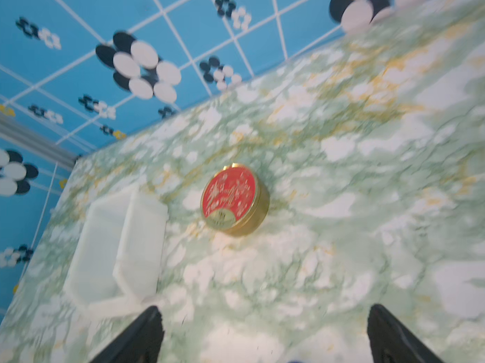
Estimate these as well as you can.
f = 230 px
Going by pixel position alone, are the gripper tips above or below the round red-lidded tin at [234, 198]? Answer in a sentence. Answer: The gripper tips appear below the round red-lidded tin at [234, 198] in the picture.
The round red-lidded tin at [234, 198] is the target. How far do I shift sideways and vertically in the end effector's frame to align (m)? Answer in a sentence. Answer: To line the gripper up with the round red-lidded tin at [234, 198] in its own frame, it should move 0.029 m left and 0.073 m down.
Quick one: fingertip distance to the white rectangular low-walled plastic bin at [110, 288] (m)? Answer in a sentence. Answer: Right now, the white rectangular low-walled plastic bin at [110, 288] is 0.426 m from the gripper tips.
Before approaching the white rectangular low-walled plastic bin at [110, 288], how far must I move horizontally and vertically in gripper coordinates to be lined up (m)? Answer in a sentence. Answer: To line the gripper up with the white rectangular low-walled plastic bin at [110, 288] in its own frame, it should move 0.259 m left and 0.249 m down.
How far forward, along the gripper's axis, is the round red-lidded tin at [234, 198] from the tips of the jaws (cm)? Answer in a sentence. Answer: For the fingertips to be even with the round red-lidded tin at [234, 198], the arm must advance 21.8 cm.
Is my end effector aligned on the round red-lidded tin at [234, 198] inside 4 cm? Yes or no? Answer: No.
